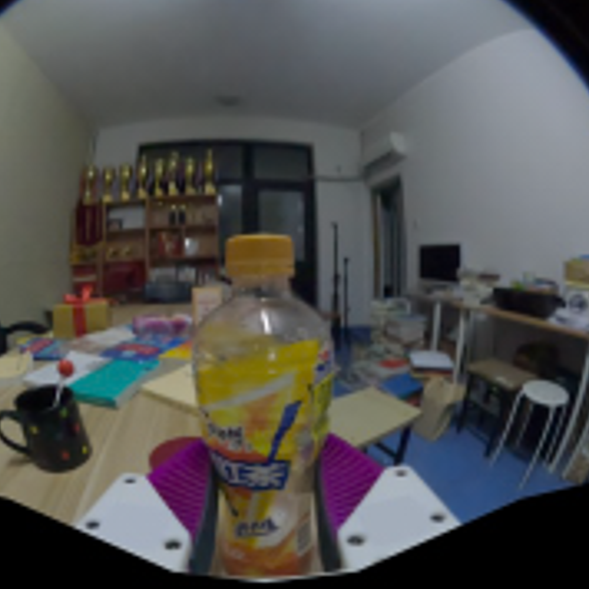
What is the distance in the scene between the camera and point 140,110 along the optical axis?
8.995ft

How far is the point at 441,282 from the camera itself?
246.5cm

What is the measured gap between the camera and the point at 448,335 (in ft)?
8.378

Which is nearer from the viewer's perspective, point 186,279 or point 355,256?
point 186,279

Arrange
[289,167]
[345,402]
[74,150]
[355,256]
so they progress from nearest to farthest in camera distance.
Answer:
1. [345,402]
2. [74,150]
3. [289,167]
4. [355,256]

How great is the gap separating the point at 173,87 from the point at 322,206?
8.247 ft

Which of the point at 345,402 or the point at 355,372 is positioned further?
the point at 355,372

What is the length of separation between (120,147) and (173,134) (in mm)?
749

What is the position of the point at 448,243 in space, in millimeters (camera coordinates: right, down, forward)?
(1462, -507, 2432)

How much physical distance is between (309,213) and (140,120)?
272.3 cm

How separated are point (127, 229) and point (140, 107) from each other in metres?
1.652

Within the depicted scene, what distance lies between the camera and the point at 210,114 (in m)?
3.234

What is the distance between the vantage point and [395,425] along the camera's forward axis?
858mm

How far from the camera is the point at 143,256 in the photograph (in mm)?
3044

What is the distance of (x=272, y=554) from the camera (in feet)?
0.357

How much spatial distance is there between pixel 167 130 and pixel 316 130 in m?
2.086

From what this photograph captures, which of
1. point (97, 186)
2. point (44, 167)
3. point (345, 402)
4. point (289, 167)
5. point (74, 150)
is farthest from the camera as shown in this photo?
point (289, 167)

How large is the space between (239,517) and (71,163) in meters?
3.802

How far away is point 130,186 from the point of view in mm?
2948

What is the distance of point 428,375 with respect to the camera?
174.7 cm

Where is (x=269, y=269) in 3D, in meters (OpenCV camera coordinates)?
(-0.009, -0.010, 0.112)

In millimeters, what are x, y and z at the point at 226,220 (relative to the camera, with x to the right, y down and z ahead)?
(-833, -951, 3502)
